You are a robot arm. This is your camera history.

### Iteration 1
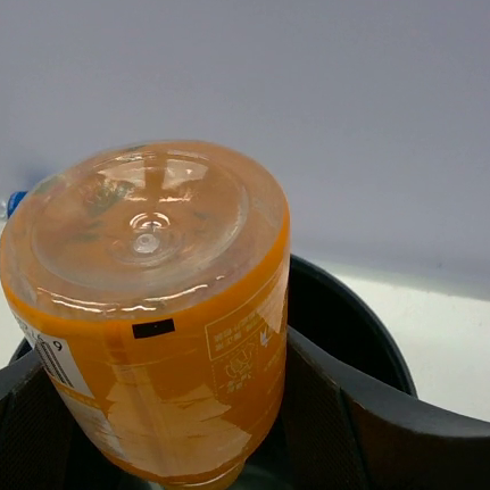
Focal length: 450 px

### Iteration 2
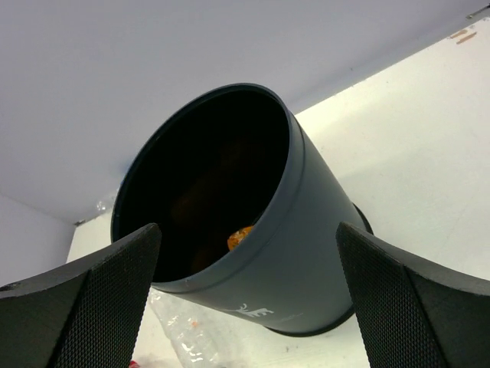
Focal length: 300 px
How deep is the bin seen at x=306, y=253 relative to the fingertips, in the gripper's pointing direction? Around 0.047 meters.
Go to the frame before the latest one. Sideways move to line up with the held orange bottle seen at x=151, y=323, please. Left 0.004 meters.
